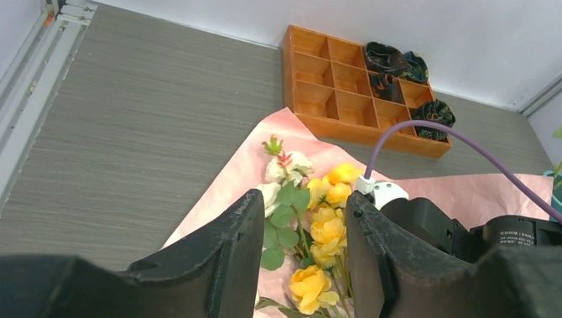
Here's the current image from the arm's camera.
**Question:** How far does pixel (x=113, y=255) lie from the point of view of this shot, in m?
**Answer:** I'd say 0.459 m.

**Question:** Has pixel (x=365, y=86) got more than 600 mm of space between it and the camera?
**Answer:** yes

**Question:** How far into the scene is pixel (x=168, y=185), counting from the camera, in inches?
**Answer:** Around 21.0 in.

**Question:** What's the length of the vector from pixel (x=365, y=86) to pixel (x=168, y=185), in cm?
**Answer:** About 44.5 cm, straight-line.

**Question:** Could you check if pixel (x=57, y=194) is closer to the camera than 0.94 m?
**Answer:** yes

